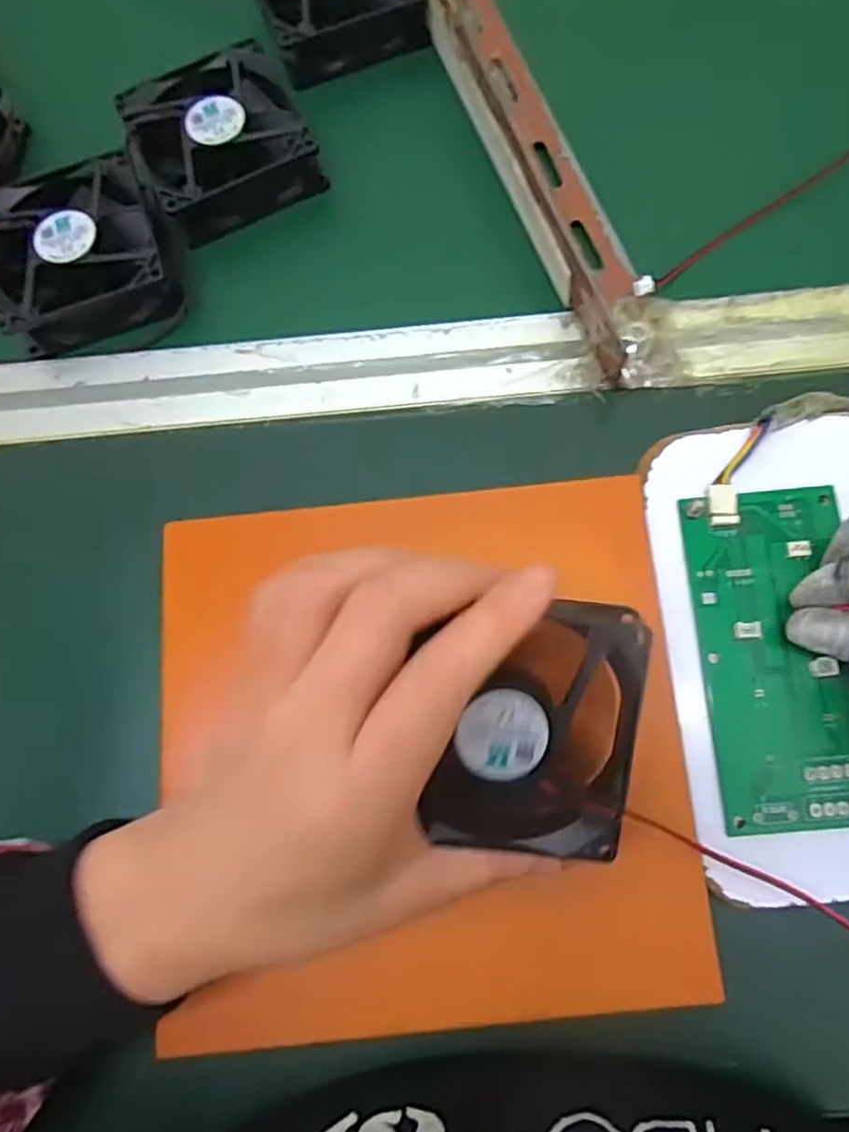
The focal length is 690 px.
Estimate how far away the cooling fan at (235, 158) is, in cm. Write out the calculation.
Edge pixels: (141, 179), (296, 108)
Actual size ≈ 8.7 cm
Size in pixels = √((296 - 141)² + (179 - 108)²) = 170 px
Distance = focal length · actual size / size in pixels = 690 · 8.7 / 170 = 35.3 cm
